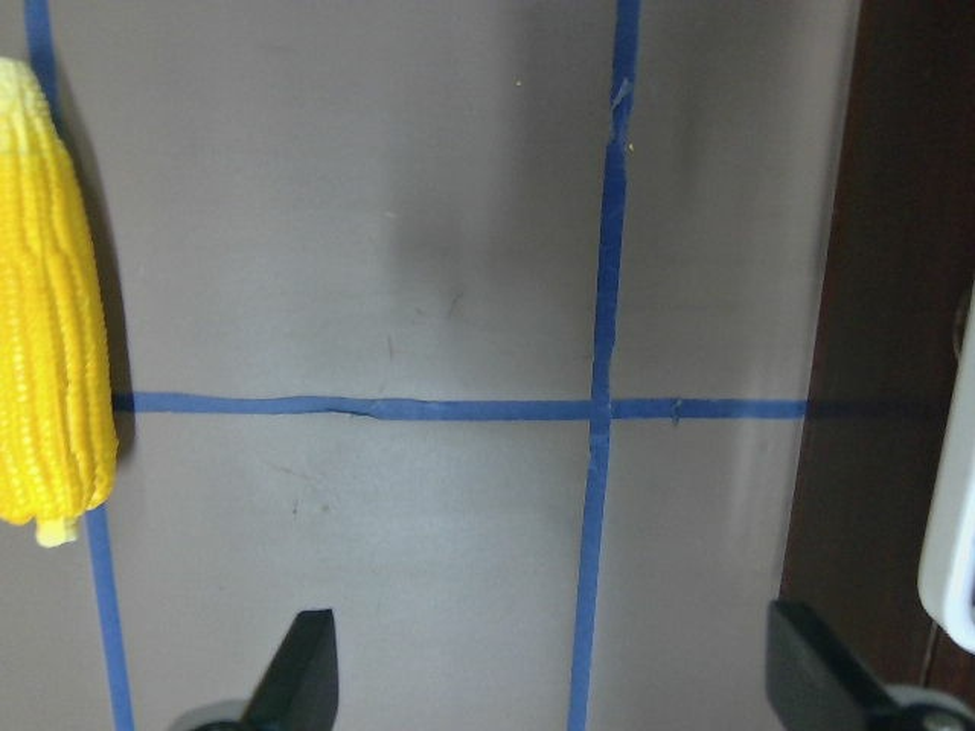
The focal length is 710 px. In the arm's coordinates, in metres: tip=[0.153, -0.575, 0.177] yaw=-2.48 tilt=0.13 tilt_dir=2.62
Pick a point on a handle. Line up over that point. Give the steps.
Handle: at (946, 579)
Spot straight below the gripper: (500, 401)
Gap right in the picture: about 0.114 m
Gap up in the picture: about -0.011 m
Picture right, in the arm's axes = (cos(yaw), sin(yaw)) = (cos(-2.48), sin(-2.48)) = (-0.789, -0.614)
Picture up, in the arm's axes = (-sin(yaw), cos(yaw)) = (0.614, -0.789)
Move = gap right * picture right + gap up * picture up = 0.114 * (-0.789, -0.614) + (-0.011) * (0.614, -0.789) = (-0.097, -0.061) m
Target = tip + move = (0.153, -0.575) + (-0.097, -0.061) = (0.056, -0.636) m
Length of the move = sqrt((-0.097)^2 + (-0.061)^2) = 0.115 m
Lined up before moving (within 0.02 m)? 0.115 >= 0.02, so no
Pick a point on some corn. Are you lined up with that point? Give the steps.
Corn: at (58, 442)
Spot straight below the gripper: (500, 401)
Gap right in the picture: about -0.181 m
Gap up in the picture: about 0.002 m
Picture right, in the arm's axes = (cos(yaw), sin(yaw)) = (cos(-2.48), sin(-2.48)) = (-0.789, -0.614)
Picture up, in the arm's axes = (-sin(yaw), cos(yaw)) = (0.614, -0.789)
Move = gap right * picture right + gap up * picture up = -0.181 * (-0.789, -0.614) + 0.002 * (0.614, -0.789) = (0.144, 0.110) m
Target = tip + move = (0.153, -0.575) + (0.144, 0.110) = (0.297, -0.465) m
Length of the move = sqrt(0.144^2 + 0.110^2) = 0.181 m
Lined up (within 0.02 m)? 0.181 >= 0.02, so no
